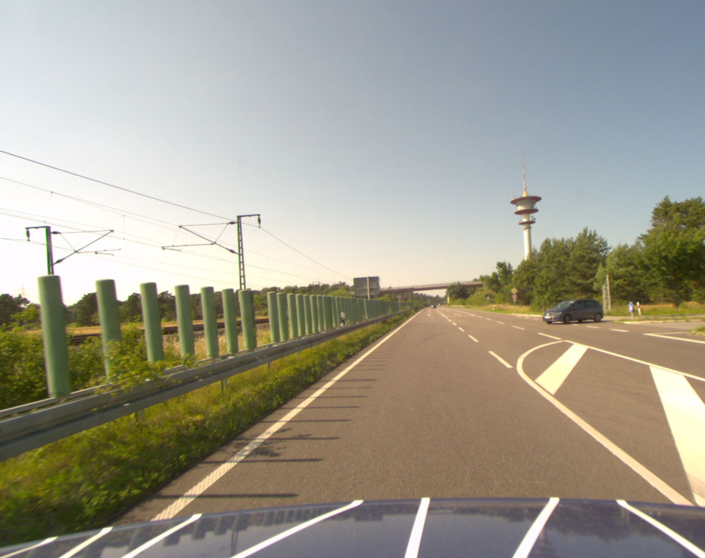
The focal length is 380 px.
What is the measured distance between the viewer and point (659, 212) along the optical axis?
57.4 meters

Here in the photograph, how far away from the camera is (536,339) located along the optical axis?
46.9 feet

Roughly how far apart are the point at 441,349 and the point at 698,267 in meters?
31.6

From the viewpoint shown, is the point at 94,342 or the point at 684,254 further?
the point at 684,254

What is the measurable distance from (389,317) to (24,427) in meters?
27.9

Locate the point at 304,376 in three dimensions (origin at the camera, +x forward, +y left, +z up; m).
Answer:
(8.68, 0.99, -2.18)

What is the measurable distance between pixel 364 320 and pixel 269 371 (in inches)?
489

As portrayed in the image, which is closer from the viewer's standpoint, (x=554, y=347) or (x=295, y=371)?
(x=295, y=371)

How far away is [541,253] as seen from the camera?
66273 mm

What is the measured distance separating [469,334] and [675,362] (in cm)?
1046

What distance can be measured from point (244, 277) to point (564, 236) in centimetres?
5069

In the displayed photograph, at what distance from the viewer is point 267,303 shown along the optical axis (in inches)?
375

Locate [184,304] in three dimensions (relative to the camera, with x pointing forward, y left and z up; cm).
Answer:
(619, 237, -41)

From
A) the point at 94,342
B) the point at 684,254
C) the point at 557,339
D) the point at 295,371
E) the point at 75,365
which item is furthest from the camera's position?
the point at 684,254

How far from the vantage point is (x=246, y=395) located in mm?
7366

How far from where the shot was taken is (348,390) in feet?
24.9

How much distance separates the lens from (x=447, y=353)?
38.4 ft

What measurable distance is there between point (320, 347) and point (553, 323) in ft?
58.9

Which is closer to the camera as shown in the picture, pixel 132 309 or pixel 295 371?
pixel 132 309

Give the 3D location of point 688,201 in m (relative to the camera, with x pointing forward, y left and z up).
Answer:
(55.41, -56.28, 13.29)

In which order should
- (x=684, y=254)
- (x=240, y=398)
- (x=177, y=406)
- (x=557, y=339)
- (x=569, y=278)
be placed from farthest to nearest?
(x=569, y=278)
(x=684, y=254)
(x=557, y=339)
(x=240, y=398)
(x=177, y=406)

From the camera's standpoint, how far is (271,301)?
31.1 ft

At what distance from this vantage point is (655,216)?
58.5 m
